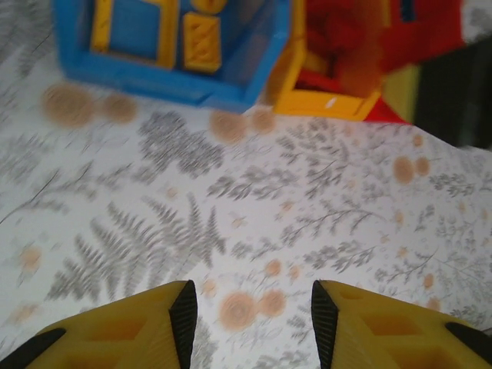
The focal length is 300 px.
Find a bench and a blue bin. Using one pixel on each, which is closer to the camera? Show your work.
Bench: pixel (307, 215), depth ≈ 34.8 cm
Blue bin: pixel (138, 81), depth ≈ 23.2 cm
Depths: 23.2 < 34.8
Closer to the camera: blue bin
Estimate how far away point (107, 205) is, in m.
0.266
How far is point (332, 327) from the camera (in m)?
0.074
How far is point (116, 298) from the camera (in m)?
0.264
